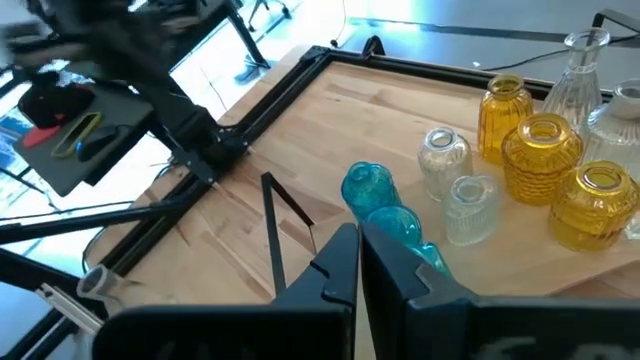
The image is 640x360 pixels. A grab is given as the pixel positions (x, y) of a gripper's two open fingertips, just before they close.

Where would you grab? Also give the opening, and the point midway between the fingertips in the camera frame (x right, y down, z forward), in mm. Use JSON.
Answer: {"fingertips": [[266, 238], [300, 231]], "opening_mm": 42, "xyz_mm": [-47, 60, 360]}

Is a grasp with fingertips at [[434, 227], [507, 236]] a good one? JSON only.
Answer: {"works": false, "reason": "slips"}

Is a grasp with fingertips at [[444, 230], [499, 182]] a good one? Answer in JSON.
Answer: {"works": true}

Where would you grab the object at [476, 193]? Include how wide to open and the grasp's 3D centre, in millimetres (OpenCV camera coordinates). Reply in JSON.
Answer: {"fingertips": [[439, 218], [505, 194]], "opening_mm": 74, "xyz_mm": [160, 29, 356]}

